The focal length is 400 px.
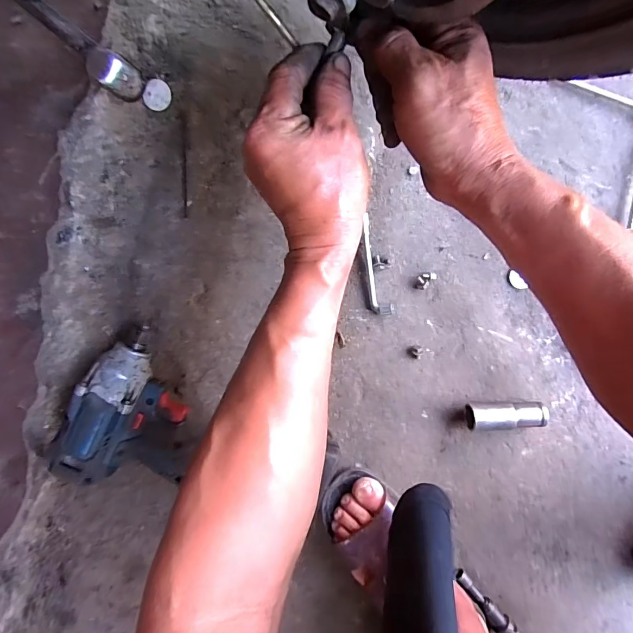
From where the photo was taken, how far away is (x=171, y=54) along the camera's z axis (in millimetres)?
371

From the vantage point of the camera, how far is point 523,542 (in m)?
0.45

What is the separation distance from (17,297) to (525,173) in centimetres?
44.2

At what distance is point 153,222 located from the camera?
0.39 meters

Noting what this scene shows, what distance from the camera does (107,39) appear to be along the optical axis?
36.1cm

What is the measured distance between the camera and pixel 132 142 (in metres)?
0.39

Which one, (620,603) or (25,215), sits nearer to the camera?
(25,215)

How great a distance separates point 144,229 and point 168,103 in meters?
0.12

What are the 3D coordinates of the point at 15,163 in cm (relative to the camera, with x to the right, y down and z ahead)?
(-28.4, -14.4, 37.5)

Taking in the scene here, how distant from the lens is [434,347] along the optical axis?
1.429ft

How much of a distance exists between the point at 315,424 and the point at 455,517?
0.32 metres

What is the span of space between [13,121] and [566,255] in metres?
0.47

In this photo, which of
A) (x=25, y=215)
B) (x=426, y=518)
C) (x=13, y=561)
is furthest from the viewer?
(x=13, y=561)

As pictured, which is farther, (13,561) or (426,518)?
(13,561)

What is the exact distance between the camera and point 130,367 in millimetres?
360

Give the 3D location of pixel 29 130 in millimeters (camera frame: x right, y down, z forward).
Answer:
(-267, -173, 370)

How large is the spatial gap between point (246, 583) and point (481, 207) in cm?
23.8

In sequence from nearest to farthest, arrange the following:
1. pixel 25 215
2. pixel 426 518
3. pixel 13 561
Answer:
pixel 426 518 → pixel 25 215 → pixel 13 561

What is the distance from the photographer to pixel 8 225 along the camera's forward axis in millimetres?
378

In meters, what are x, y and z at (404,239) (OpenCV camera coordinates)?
(0.094, -0.082, 0.424)

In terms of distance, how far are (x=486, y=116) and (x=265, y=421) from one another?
204mm

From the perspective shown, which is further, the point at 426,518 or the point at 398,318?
the point at 398,318

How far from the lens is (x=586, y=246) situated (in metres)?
0.20
